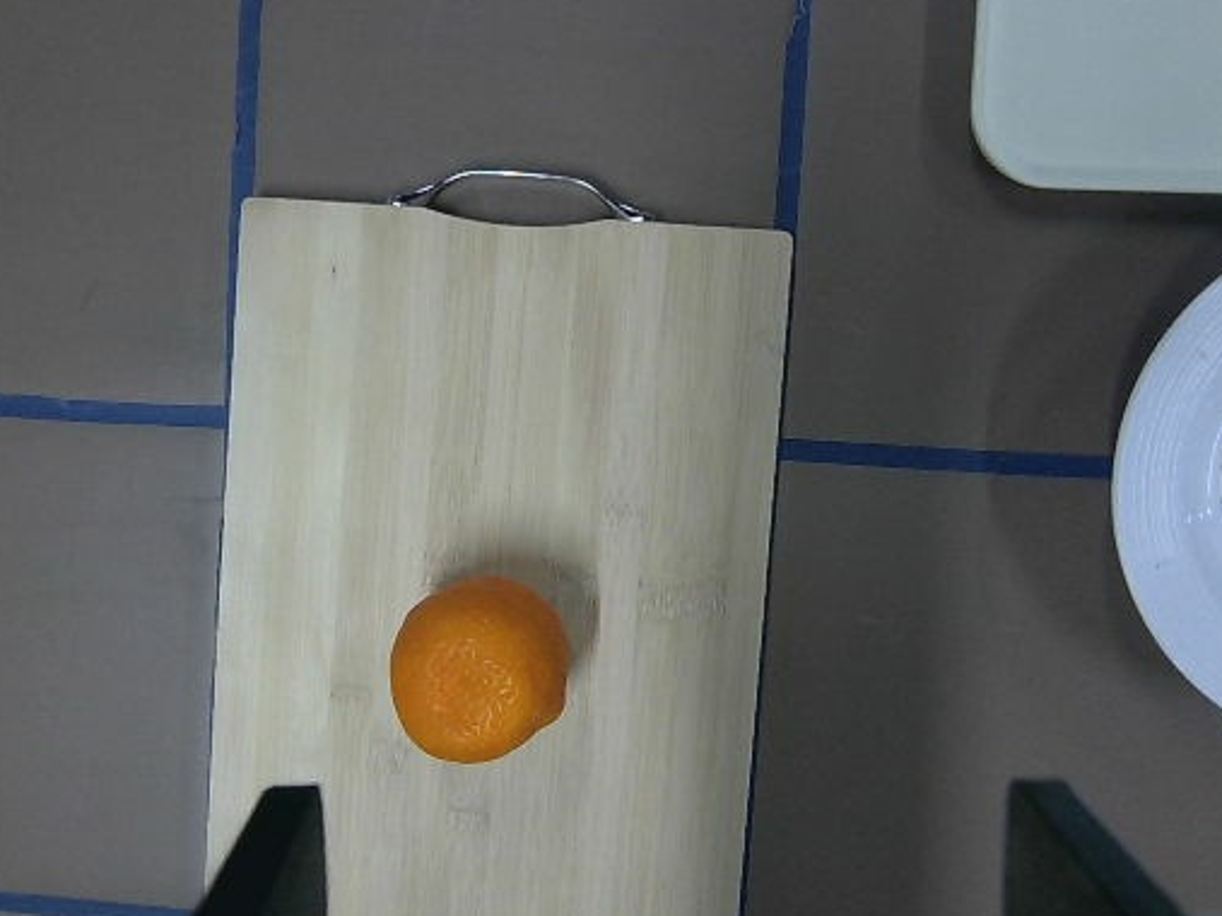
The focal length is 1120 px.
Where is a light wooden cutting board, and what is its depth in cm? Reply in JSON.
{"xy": [543, 406], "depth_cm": 49.1}
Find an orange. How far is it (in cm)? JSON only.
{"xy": [478, 654], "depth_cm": 42.6}
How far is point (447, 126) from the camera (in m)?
0.494
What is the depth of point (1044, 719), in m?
0.494
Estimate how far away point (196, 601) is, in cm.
51.2
